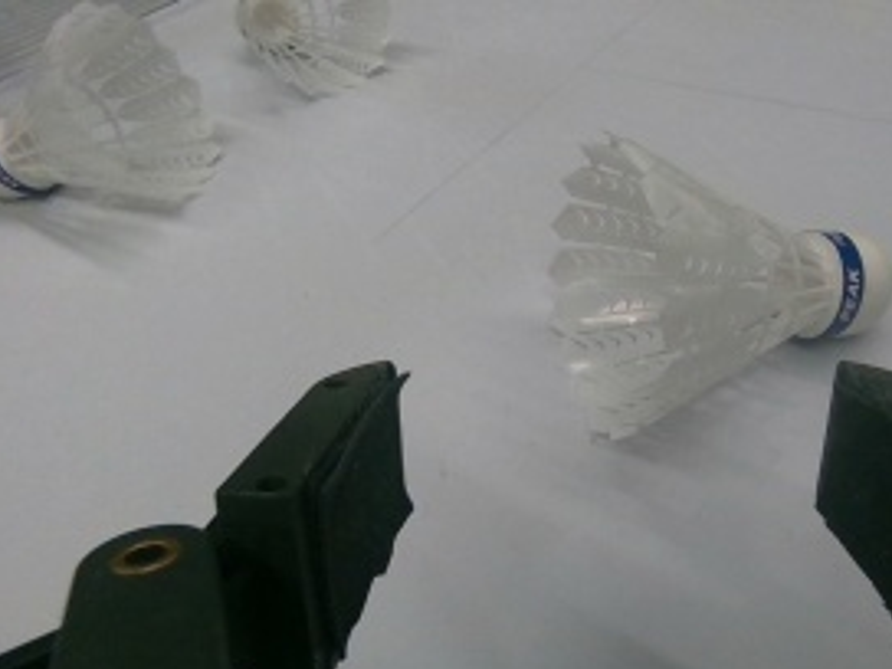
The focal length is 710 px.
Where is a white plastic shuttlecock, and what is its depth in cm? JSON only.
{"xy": [690, 286], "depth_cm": 13.6}
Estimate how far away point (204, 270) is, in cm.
22.0
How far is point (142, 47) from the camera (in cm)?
23.9
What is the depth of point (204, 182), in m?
0.256
